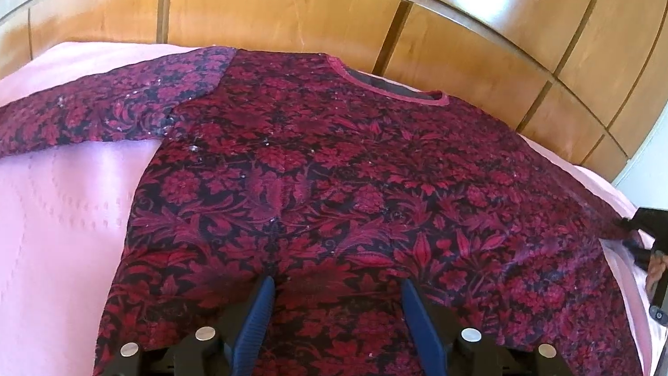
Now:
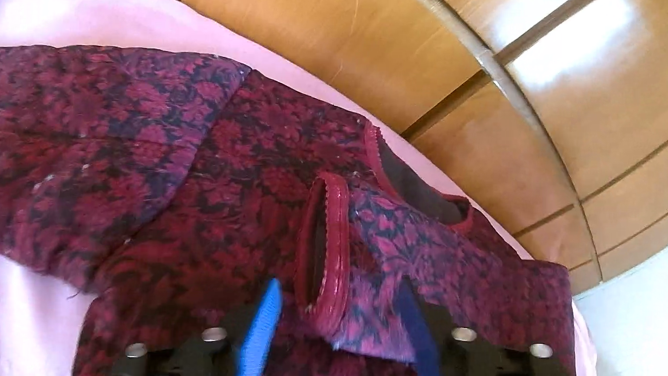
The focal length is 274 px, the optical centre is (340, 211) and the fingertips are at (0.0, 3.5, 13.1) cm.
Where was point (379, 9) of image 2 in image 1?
out of view
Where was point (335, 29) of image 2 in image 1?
[286, 19]
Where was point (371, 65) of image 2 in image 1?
[324, 33]
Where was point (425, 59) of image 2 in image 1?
[360, 11]
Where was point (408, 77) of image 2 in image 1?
[354, 29]
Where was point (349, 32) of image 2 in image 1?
[297, 17]
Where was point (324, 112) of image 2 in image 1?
[295, 56]
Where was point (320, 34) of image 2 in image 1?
[278, 27]
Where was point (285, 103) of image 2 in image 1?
[267, 59]
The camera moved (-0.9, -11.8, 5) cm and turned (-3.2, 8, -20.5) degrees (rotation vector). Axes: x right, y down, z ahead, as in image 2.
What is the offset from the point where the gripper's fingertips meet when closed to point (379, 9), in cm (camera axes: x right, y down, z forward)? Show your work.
Match in image 1: out of view, so can't triangulate
Depth by eye ≈ 22.9 cm
Right of the camera ≈ 4.1 cm
Down from the camera ≈ -21.2 cm
Offset = (right, down, depth) − fingertips = (4.1, -21.2, 22.9) − (0.0, 3.5, 13.1) = (4.1, -24.7, 9.8) cm
Would closing now pinch that exact spot? no
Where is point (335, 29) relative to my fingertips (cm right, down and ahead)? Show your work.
Match in image 1: (286, 19)
Lens distortion: too large to triangulate
Depth by eye ≈ 25.3 cm
Right of the camera ≈ -0.6 cm
Down from the camera ≈ -19.9 cm
Offset = (right, down, depth) − fingertips = (-0.6, -19.9, 25.3) − (0.0, 3.5, 13.1) = (-0.6, -23.4, 12.2) cm
Would closing now pinch that exact spot? no
